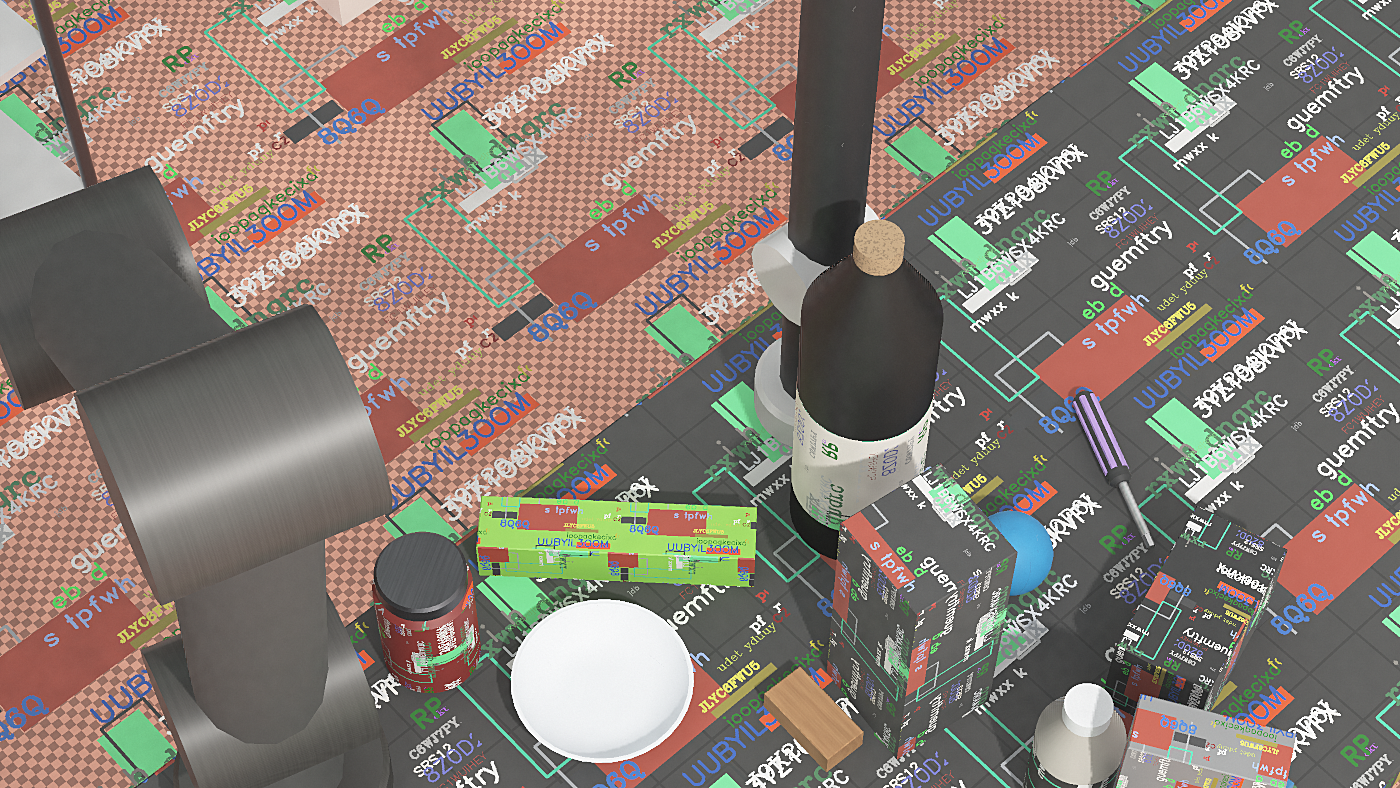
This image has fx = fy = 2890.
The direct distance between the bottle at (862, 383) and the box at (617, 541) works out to 0.24 meters.
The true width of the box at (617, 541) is 0.05 meters.
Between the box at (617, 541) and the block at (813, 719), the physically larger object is the box.
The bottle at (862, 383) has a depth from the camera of 1.77 meters.
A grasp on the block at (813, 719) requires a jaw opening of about 0.04 meters.
